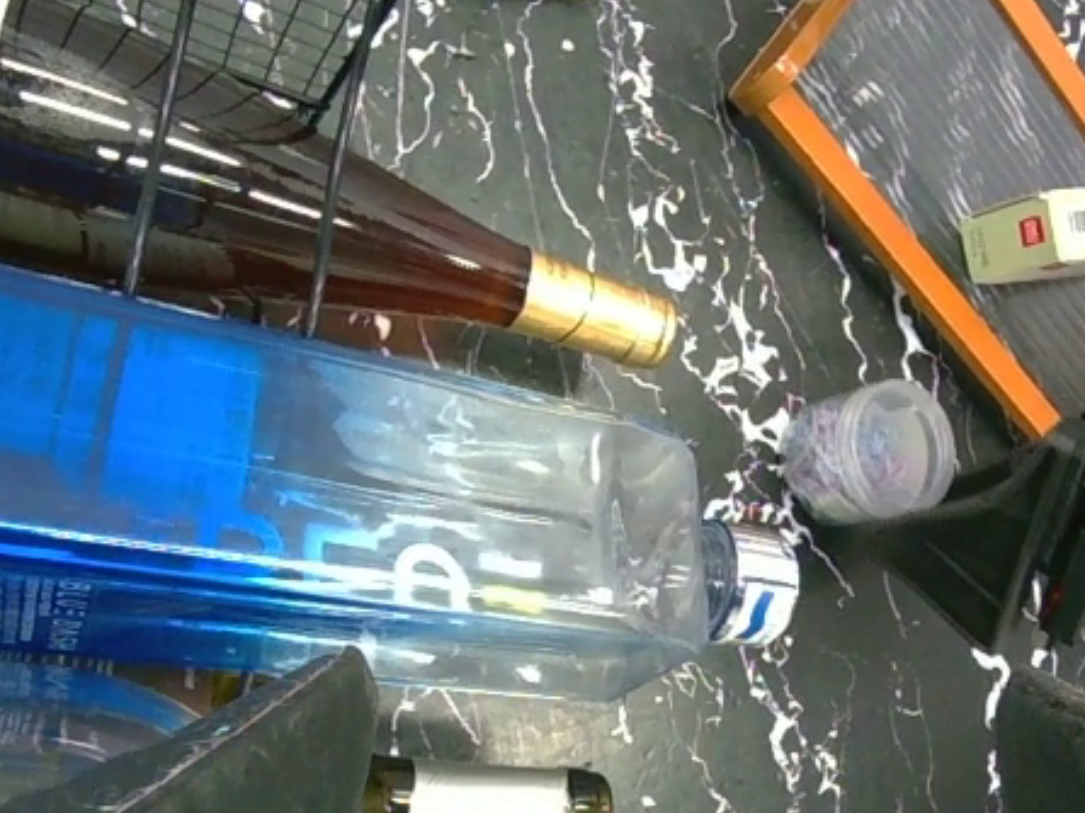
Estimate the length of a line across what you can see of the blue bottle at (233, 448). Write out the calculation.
Actual size ≈ 7.3 cm
Opposite edges: (214, 666), (245, 325)
Size in the image = √((245 - 214)² + (666 - 325)²) = 342 px
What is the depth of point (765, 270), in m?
0.484
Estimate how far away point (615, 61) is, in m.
0.445
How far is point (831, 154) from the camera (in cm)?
47.6
